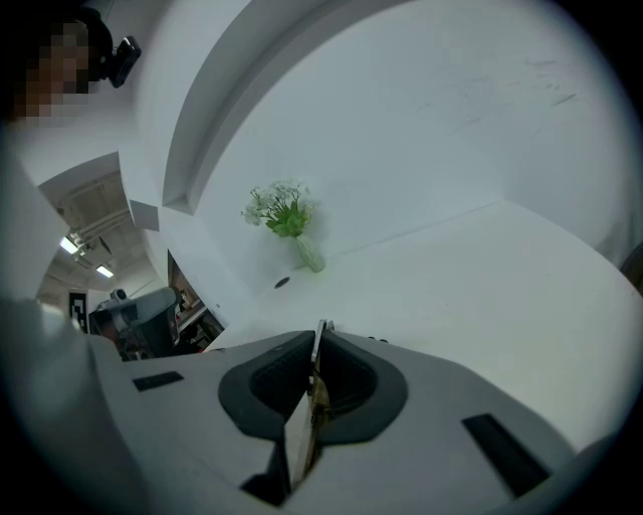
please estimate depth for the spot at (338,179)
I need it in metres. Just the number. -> 0.384
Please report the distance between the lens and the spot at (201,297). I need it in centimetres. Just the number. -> 100.7
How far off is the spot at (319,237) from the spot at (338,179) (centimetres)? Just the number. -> 19.2
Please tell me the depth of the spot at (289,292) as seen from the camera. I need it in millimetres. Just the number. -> 458
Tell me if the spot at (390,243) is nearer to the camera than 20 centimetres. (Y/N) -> N
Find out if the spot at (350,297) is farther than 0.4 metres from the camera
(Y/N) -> N
